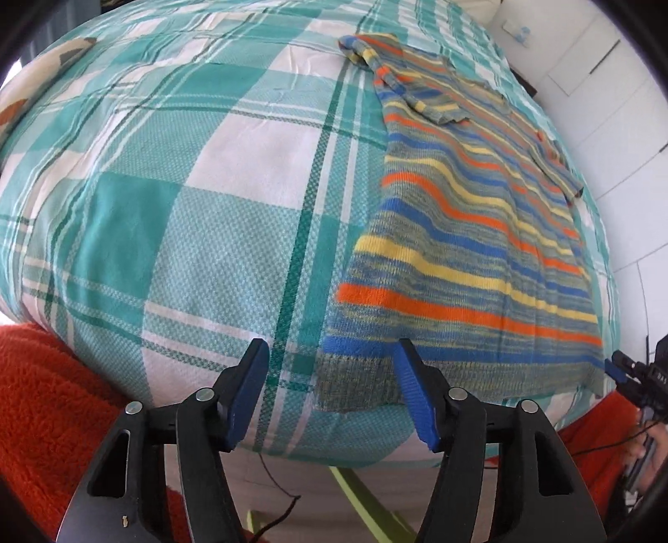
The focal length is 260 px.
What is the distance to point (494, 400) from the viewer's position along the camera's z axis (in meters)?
0.146

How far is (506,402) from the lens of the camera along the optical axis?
0.494ft

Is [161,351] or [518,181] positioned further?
[518,181]

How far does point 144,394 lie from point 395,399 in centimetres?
16.3

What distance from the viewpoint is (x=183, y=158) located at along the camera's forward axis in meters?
0.138

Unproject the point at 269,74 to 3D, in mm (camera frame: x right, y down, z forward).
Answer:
(-59, -196, 189)

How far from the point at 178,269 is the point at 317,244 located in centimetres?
7.9

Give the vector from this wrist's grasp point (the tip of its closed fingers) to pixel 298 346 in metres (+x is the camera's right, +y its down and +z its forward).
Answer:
(-0.017, 0.002, 0.001)

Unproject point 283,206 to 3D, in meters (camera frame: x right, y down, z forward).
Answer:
(-0.027, -0.041, 0.144)

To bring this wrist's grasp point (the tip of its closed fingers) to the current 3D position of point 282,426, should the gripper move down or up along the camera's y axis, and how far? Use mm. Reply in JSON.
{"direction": "down", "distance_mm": 57}

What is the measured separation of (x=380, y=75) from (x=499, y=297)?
24.3 cm

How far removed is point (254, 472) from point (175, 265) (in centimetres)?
60.6

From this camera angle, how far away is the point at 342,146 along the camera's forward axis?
17.0 cm

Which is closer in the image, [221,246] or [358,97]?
[221,246]

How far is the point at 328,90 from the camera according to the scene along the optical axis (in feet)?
0.644

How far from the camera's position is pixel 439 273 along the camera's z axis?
0.153m

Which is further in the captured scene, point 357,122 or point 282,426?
point 357,122

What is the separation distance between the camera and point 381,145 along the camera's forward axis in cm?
18.0

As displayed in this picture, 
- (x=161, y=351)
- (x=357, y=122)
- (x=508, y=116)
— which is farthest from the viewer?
(x=508, y=116)

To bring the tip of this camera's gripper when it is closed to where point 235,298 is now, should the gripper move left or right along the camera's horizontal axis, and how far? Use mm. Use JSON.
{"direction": "left", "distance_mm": 49}

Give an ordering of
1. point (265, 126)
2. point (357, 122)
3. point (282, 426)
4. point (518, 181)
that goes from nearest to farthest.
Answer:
point (282, 426)
point (265, 126)
point (357, 122)
point (518, 181)

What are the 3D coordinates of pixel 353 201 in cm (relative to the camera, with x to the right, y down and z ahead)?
(1.4, -4.7, 15.5)

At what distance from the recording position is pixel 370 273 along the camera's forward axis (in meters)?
0.136

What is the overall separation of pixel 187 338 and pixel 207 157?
11.4 centimetres

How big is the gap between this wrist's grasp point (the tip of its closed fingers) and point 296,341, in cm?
1.8

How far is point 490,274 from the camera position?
165 mm

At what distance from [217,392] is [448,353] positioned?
13.0 cm
